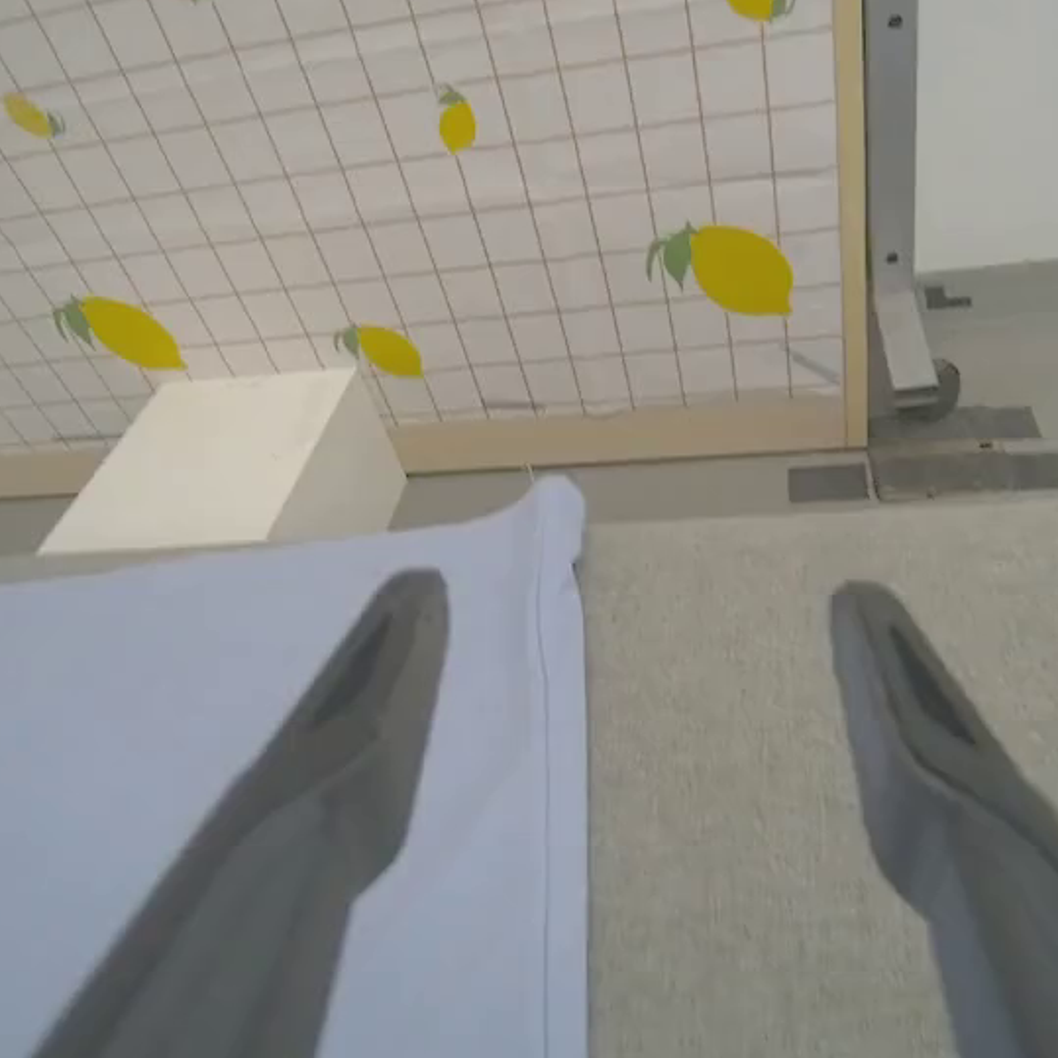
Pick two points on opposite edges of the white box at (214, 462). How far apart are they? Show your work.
Real size: about 26.9 cm
Opposite edges: (94, 473), (393, 448)
Size in pixels = sqrt((393 - 94)^2 + (473 - 448)^2) = 300 px
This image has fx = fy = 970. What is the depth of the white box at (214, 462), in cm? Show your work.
Distance from the camera = focal length * real size / size in pixels = 970 * 26.9 / 300 = 87.0 cm
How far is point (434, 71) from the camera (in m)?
0.71
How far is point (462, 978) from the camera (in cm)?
24.3
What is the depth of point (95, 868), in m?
0.29
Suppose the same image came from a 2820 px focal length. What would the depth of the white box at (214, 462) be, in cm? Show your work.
Distance from the camera = focal length * real size / size in pixels = 2820 * 26.9 / 300 = 252.9 cm
